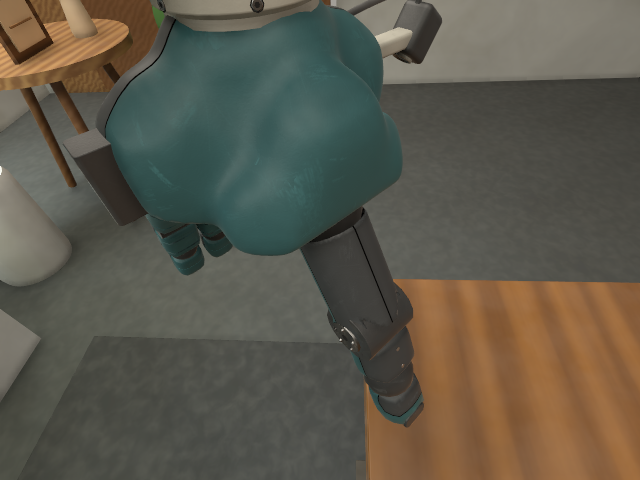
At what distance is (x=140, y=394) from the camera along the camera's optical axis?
1.15 meters

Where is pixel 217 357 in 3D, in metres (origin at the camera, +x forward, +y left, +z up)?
(1.227, 0.364, -0.418)

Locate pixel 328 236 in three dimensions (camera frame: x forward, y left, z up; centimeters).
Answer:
(14.5, -0.4, 0.1)

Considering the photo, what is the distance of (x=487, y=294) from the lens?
410 millimetres

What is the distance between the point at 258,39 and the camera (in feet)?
0.34

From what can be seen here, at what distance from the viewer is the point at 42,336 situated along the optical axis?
133.7 cm

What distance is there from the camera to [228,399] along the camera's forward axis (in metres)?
1.13

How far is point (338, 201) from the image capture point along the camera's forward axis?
124 millimetres

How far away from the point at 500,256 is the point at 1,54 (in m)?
2.17

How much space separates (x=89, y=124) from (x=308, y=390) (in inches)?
97.36

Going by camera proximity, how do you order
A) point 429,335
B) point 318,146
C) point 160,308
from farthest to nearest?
1. point 160,308
2. point 429,335
3. point 318,146

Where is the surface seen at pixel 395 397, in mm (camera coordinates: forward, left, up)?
(192, -42, -87)

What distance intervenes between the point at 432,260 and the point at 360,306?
1.41 m

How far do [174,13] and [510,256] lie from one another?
162.8cm

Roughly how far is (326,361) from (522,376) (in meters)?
0.92

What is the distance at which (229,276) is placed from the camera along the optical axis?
1.49m

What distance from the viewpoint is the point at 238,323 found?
1.33 metres

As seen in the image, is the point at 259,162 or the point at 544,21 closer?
the point at 259,162

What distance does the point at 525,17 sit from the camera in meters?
2.28

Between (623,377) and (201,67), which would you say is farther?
(623,377)

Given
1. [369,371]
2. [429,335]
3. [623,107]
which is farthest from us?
[623,107]

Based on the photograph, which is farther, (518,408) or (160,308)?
(160,308)

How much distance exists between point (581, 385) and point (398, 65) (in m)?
2.65
